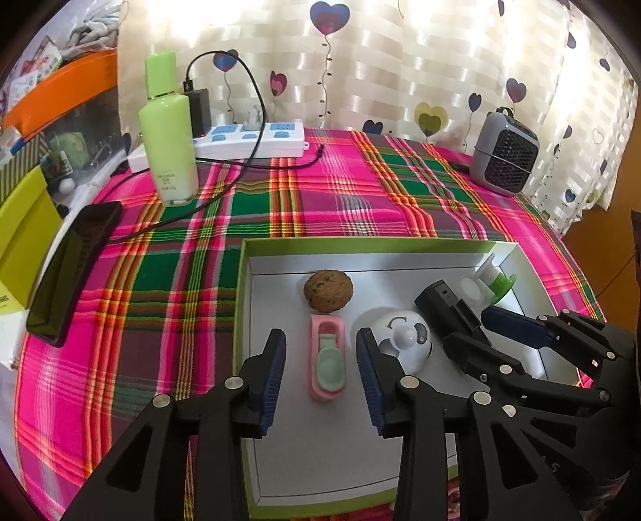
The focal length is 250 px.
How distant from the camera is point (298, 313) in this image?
0.15 m

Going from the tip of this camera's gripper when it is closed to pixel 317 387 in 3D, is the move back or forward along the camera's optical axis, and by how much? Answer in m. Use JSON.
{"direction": "back", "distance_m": 0.020}

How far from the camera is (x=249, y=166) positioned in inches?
9.32

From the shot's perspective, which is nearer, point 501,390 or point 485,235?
point 501,390

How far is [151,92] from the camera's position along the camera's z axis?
4.90 inches

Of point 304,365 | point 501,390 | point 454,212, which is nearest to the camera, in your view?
point 501,390

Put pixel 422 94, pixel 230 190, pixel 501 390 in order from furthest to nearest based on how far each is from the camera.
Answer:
1. pixel 422 94
2. pixel 230 190
3. pixel 501 390

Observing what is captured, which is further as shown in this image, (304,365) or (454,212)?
(454,212)

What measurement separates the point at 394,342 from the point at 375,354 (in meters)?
0.04

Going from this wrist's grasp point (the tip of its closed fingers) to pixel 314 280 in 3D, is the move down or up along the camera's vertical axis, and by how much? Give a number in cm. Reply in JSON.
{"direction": "up", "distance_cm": 3.0}

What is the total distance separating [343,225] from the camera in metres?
0.21

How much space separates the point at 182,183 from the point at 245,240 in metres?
0.12

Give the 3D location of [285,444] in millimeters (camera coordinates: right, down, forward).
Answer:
(-18, 90, 106)

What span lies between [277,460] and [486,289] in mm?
188

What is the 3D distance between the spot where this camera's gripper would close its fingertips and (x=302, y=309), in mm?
31

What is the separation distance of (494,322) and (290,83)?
0.43m

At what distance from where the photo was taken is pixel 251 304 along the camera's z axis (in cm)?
15.4

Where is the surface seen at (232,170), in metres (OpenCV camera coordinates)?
(-0.103, -0.119, 0.260)

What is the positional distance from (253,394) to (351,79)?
45.1 cm

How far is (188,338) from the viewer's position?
13.6cm

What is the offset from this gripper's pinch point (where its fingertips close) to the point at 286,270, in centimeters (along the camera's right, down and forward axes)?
(-2.3, -3.6, 3.7)

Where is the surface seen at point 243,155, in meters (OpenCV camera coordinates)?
(-0.094, -0.144, 0.269)

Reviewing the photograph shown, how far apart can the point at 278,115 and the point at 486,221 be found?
36.7 centimetres

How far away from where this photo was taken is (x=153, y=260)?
16.8 cm

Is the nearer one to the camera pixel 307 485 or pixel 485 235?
pixel 307 485

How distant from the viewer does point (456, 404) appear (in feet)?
0.21

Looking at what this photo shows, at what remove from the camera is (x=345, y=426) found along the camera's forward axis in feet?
0.38
